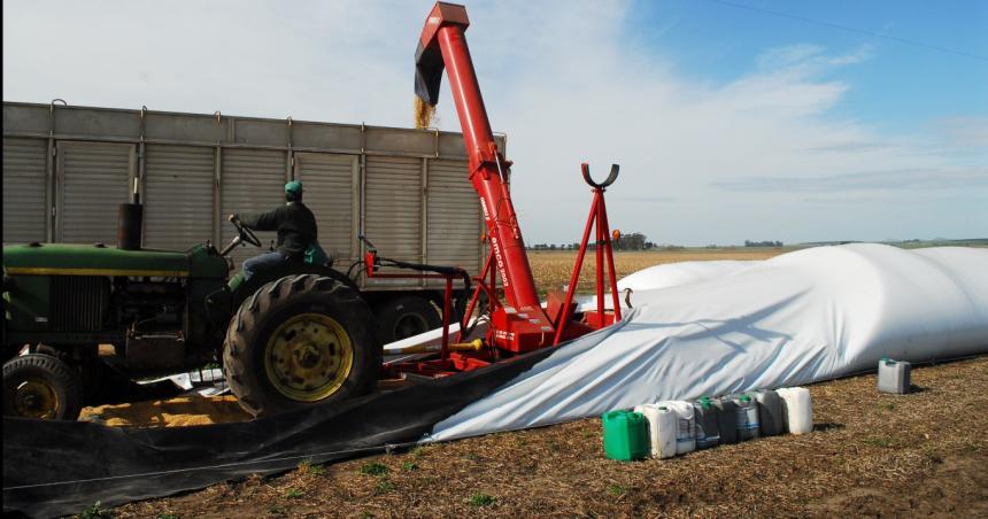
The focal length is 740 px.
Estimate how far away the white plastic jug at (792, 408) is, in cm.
572.7
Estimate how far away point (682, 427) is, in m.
5.219
